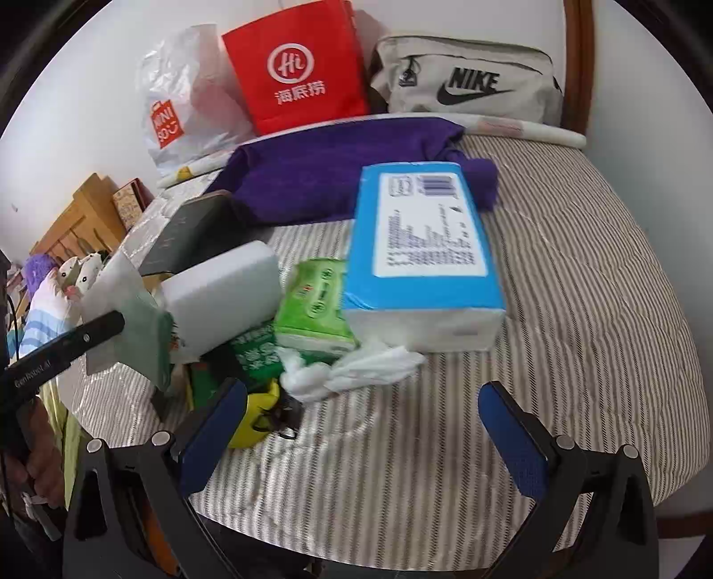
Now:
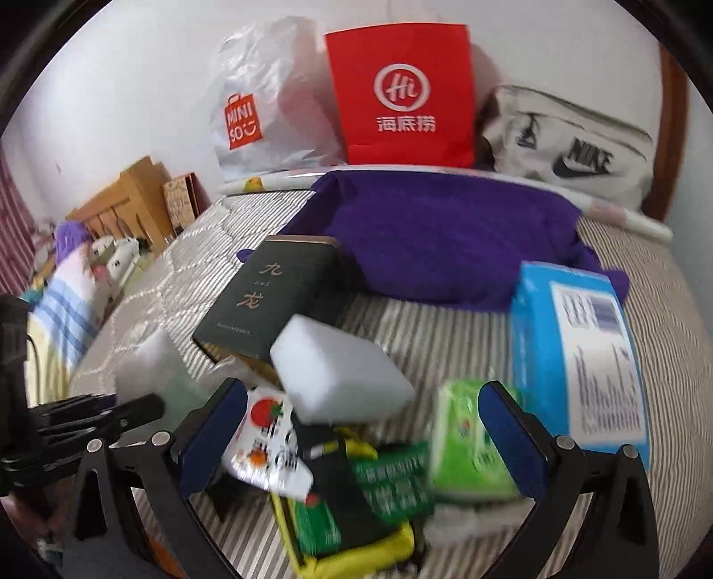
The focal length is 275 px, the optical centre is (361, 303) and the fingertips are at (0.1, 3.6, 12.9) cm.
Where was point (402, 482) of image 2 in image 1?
[266, 344]
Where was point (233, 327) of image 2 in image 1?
[156, 260]
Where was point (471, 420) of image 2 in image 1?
[313, 285]
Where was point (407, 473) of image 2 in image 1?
[270, 336]
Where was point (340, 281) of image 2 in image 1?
[233, 220]
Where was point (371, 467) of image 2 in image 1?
[241, 335]
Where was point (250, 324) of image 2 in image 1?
[166, 257]
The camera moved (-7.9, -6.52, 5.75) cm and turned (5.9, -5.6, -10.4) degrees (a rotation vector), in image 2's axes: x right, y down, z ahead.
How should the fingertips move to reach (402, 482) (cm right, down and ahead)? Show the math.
In image 1: (266, 344)
Lens distortion: too large to triangulate
Depth ≈ 13.0 cm
Right of the camera ≈ 2.3 cm
Down from the camera ≈ 10.1 cm
From the fingertips = (right, down, depth) − fingertips = (2.3, 10.1, 13.0) − (0.1, 3.6, 12.9) = (2.2, 6.5, 0.1) cm
Between the fingers? no
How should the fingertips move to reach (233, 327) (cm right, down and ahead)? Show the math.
In image 1: (156, 260)
Lens distortion: too large to triangulate
Depth ≈ 16.6 cm
Right of the camera ≈ -8.4 cm
Down from the camera ≈ 1.6 cm
From the fingertips = (right, down, depth) − fingertips = (-8.4, 1.6, 16.6) − (0.1, 3.6, 12.9) = (-8.5, -2.0, 3.7) cm
Between the fingers? no
